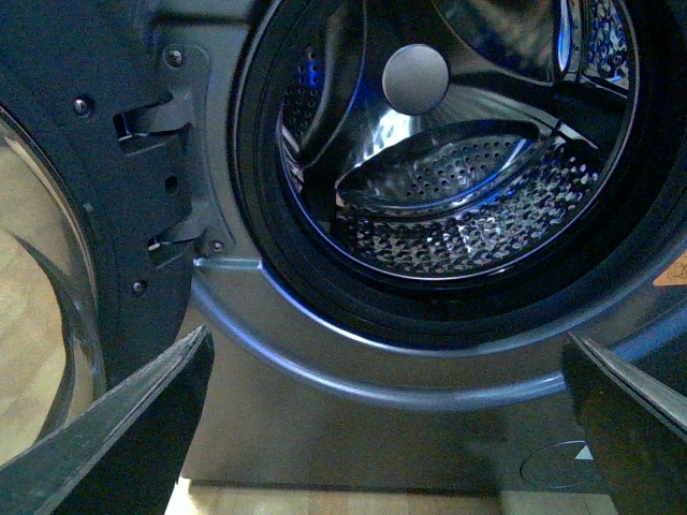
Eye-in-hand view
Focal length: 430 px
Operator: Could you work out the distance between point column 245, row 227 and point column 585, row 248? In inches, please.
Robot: About 13 inches, straight-line.
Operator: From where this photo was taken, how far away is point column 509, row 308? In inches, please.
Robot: Its depth is about 17 inches.
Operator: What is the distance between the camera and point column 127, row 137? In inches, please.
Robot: Estimated at 10 inches.
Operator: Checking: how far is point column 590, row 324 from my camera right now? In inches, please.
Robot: Approximately 16 inches.
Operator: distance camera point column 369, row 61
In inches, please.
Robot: Its depth is about 26 inches.
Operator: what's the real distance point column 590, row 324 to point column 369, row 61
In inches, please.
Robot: Around 19 inches, point to point.
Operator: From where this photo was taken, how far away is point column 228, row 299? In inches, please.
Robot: Point column 228, row 299 sits about 15 inches away.
